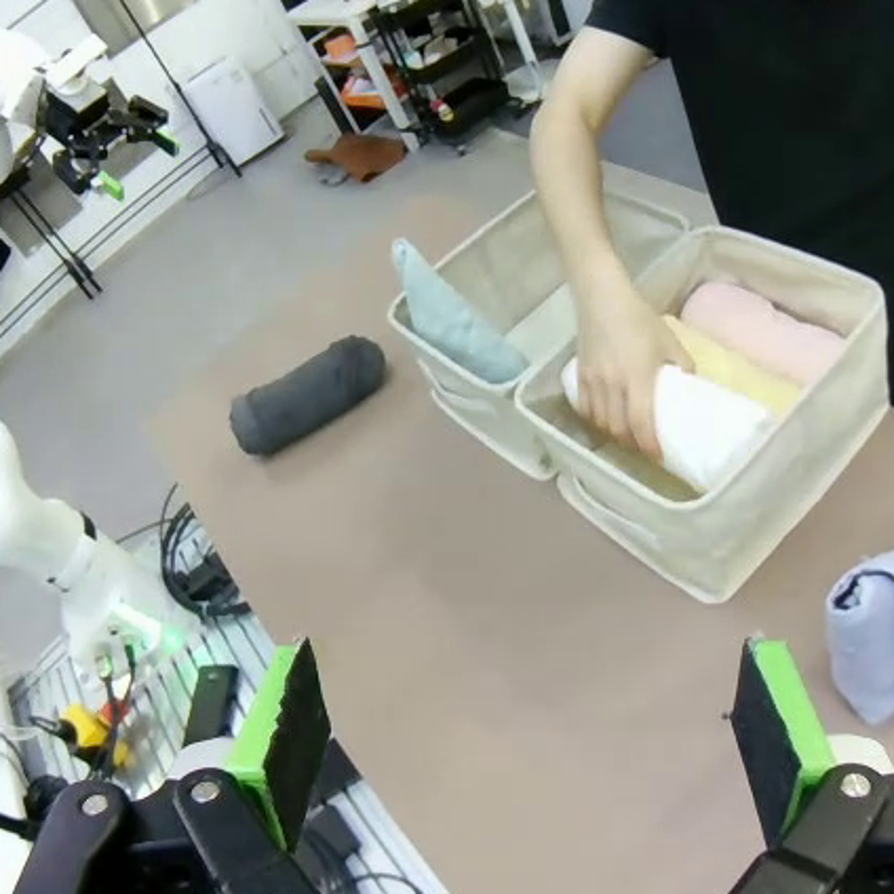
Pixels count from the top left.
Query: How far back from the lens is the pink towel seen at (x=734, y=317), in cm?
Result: 71.5 centimeters
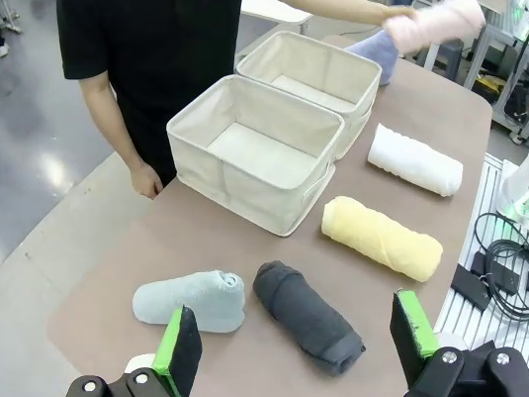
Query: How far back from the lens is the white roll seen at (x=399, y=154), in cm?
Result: 70.0 centimeters
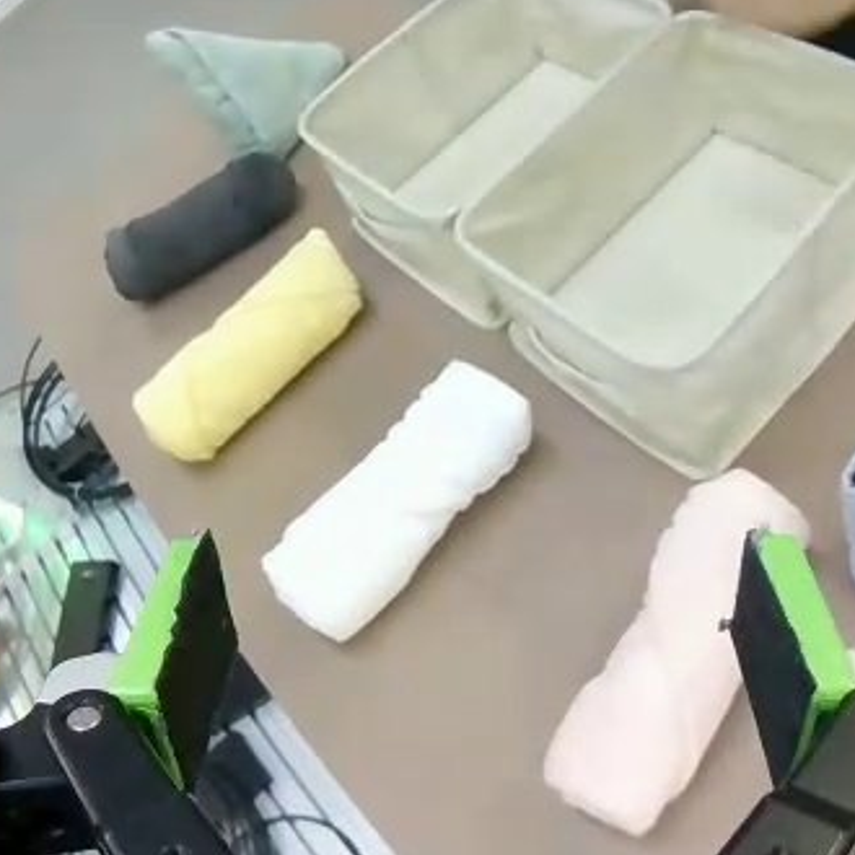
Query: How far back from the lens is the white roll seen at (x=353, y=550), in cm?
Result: 61.6 centimeters
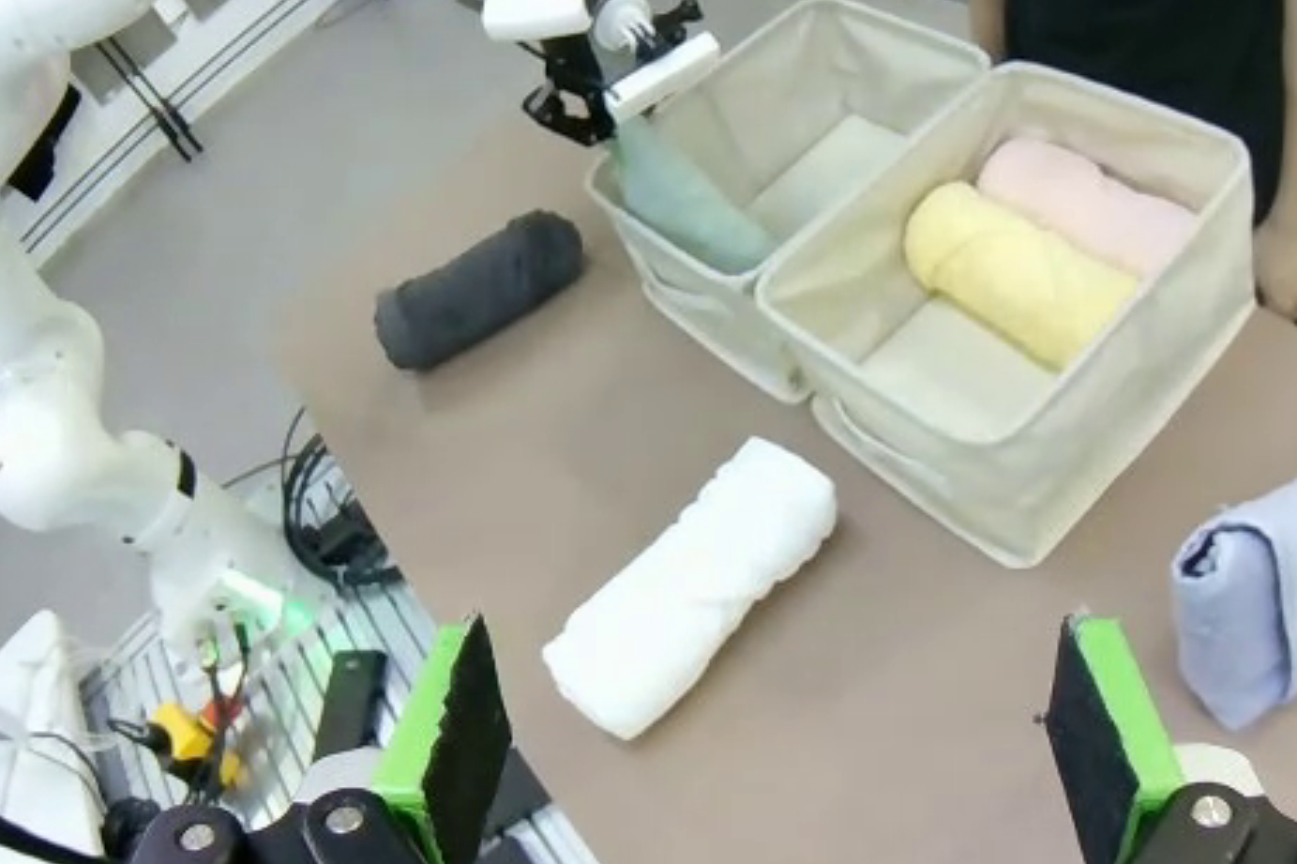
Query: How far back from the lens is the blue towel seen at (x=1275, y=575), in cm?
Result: 43.5 centimeters
